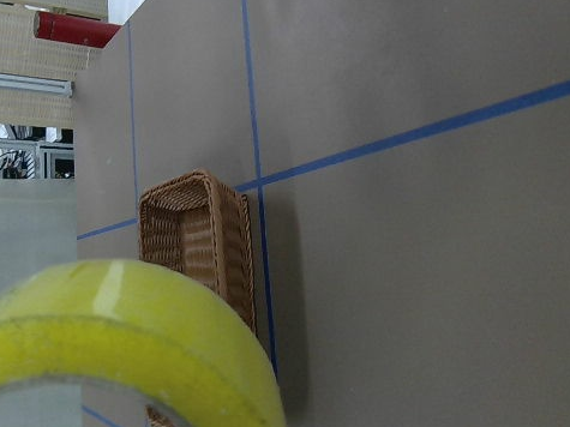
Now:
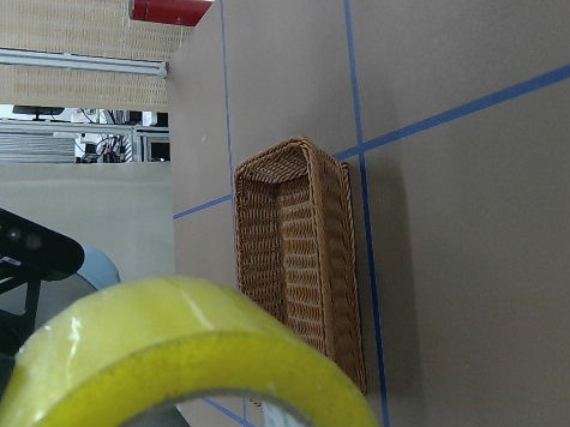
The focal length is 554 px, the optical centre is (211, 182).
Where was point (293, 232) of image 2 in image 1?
[195, 258]
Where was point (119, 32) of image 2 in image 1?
[23, 47]
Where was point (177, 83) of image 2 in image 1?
[82, 104]
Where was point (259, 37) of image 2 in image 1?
[166, 68]
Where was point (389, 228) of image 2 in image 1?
[284, 259]
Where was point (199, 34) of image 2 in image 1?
[106, 60]
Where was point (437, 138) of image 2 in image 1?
[326, 178]
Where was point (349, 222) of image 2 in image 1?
[248, 251]
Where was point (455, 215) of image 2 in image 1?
[341, 249]
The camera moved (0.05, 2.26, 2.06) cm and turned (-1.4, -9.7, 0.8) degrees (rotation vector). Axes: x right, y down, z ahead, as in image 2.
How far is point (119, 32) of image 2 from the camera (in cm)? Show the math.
Same point in image 1: (23, 47)
Lens distortion: small
Without the rotation = (23, 47) rotated by (1.4, 9.7, -0.8) degrees = (120, 40)
Disparity in y = 40 - 32 = 8 px, too small to triangulate
Depth by eye ≈ 185.2 cm
